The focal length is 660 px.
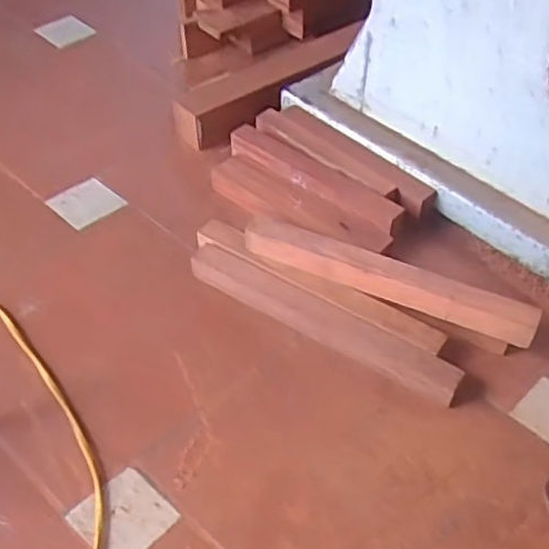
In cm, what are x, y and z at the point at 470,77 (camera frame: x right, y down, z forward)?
(23.0, -22.3, 79.7)

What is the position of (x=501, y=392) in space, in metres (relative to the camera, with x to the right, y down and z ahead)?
(0.247, 0.128, 0.688)

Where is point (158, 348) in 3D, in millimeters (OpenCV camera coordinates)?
(-124, 83, 730)

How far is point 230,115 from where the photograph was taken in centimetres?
97.8

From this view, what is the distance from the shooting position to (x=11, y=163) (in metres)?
0.980

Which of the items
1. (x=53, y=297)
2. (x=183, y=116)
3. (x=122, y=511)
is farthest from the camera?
(x=183, y=116)

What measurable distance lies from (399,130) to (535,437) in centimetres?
45.6

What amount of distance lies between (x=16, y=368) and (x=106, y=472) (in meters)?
0.163

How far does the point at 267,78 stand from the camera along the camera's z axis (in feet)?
3.691

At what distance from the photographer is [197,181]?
0.938 meters

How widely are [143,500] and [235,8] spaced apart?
86.1 centimetres

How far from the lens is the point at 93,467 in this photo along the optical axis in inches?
24.64

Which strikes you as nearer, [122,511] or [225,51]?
[122,511]

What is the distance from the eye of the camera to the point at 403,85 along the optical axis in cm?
87.7

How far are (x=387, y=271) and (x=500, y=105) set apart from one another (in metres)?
0.241

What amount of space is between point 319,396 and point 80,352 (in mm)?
263

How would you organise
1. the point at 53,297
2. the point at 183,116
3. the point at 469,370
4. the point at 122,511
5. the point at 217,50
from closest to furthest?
the point at 122,511 < the point at 469,370 < the point at 53,297 < the point at 183,116 < the point at 217,50

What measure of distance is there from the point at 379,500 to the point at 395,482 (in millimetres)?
25

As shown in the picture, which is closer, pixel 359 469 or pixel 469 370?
pixel 359 469

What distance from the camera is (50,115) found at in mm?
1059

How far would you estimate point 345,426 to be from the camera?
2.154ft

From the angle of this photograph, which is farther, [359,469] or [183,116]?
[183,116]

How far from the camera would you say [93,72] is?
113.5cm
